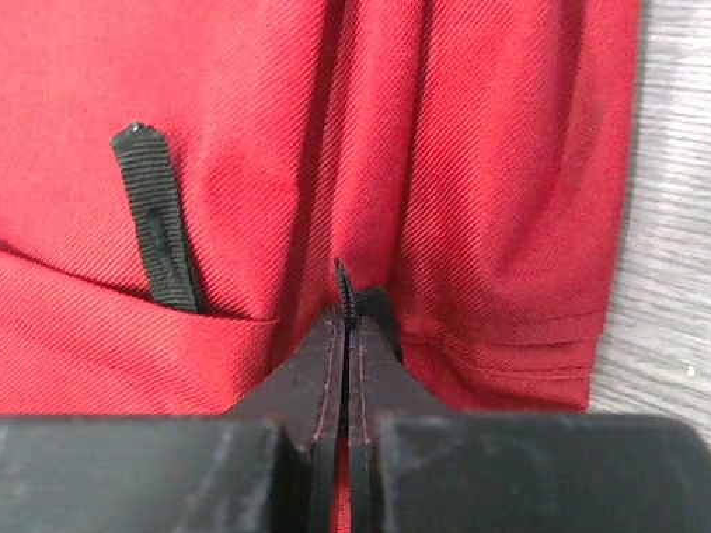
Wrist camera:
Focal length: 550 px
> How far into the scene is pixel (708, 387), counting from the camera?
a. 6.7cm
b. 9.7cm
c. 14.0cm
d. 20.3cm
c
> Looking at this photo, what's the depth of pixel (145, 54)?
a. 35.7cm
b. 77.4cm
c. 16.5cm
c
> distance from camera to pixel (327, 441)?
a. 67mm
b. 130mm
a
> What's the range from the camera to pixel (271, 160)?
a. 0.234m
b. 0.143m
b
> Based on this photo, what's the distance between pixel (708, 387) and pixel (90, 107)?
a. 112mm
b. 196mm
b
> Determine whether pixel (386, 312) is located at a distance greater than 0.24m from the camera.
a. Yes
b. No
b
